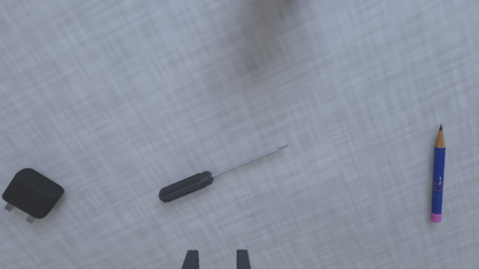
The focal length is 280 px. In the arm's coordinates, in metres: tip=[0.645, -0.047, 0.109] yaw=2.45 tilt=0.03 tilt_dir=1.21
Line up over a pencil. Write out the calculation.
Pencil: pixel (438, 177)
Where the gripper would land: (223, 172)
Error right in the image ≈ 0.213 m
Error up in the image ≈ -0.008 m
Image right, in the arm's axes = (cos(yaw), sin(yaw)) = (cos(2.45), sin(2.45)) = (-0.770, 0.638)
Image up, in the arm's axes = (-sin(yaw), cos(yaw)) = (-0.638, -0.770)
Move = error right × image right + error up × image up = 0.213 × (-0.770, 0.638) + (-0.008) × (-0.638, -0.770) = (-0.159, 0.142) m
New position = tip + move = (0.645, -0.047) + (-0.159, 0.142) = (0.486, 0.095) m
Length of the move = √((-0.159)² + 0.142²) = 0.213 m
Already lined up (within 0.02 m)? 0.213 ≥ 0.02, so no
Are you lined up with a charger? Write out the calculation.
Charger: pixel (32, 193)
Where the gripper would land: (223, 172)
Error right in the image ≈ -0.174 m
Error up in the image ≈ -0.014 m
Image right, in the arm's axes = (cos(yaw), sin(yaw)) = (cos(2.45), sin(2.45)) = (-0.770, 0.638)
Image up, in the arm's axes = (-sin(yaw), cos(yaw)) = (-0.638, -0.770)
Move = error right × image right + error up × image up = -0.174 × (-0.770, 0.638) + (-0.014) × (-0.638, -0.770) = (0.143, -0.100) m
New position = tip + move = (0.645, -0.047) + (0.143, -0.100) = (0.788, -0.147) m
Length of the move = √(0.143² + (-0.100)²) = 0.174 m
Lined up (within 0.02 m)? 0.174 ≥ 0.02, so no
